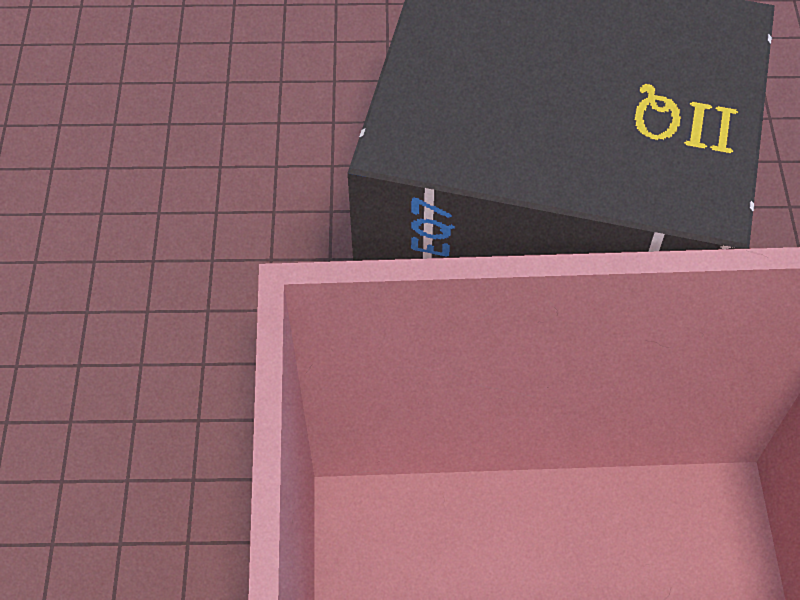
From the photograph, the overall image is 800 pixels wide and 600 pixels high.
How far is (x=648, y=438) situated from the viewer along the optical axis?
0.894ft

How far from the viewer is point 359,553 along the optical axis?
274 millimetres

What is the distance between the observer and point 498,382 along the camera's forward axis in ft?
0.807

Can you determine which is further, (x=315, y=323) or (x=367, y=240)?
(x=367, y=240)

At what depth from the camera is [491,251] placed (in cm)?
24.5

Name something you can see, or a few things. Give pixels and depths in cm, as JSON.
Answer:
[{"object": "box", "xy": [562, 129], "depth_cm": 23.9}]

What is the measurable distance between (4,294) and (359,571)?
12.3 cm

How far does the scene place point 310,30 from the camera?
365 mm

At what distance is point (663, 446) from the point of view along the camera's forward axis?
27.6 cm

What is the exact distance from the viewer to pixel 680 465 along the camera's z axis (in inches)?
11.25

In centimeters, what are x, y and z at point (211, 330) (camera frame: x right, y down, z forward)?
(-4.9, 0.8, 30.9)

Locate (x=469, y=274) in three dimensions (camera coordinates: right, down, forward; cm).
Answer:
(1.2, -0.5, 21.2)

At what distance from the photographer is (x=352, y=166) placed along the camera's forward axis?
0.234 metres

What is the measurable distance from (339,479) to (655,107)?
114mm

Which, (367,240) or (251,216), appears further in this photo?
(251,216)

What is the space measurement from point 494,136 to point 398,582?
0.104 m

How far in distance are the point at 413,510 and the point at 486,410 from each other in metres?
0.038

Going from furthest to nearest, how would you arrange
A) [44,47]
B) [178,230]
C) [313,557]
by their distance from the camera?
[44,47], [178,230], [313,557]
